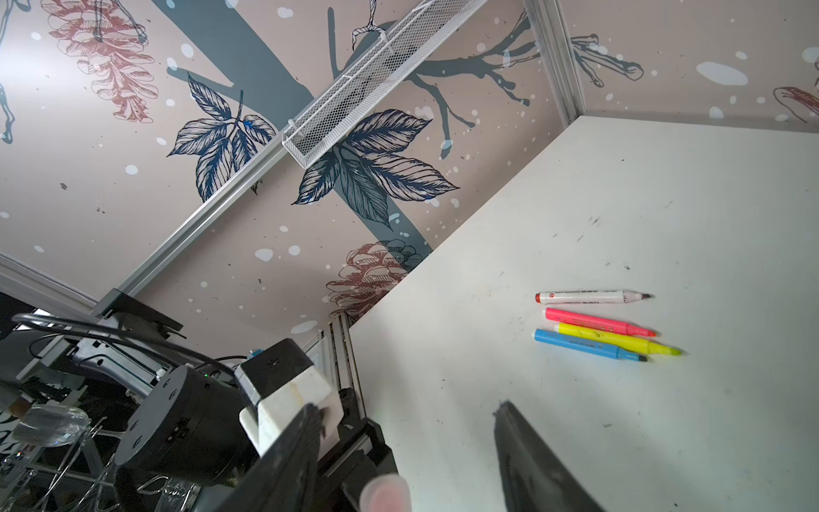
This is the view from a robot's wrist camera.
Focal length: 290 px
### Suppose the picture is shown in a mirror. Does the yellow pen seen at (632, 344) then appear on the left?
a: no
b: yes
b

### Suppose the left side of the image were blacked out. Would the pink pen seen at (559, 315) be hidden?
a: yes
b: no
b

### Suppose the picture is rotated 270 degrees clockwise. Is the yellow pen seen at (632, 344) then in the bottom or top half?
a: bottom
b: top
b

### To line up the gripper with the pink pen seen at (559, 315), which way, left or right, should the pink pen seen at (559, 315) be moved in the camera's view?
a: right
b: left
b

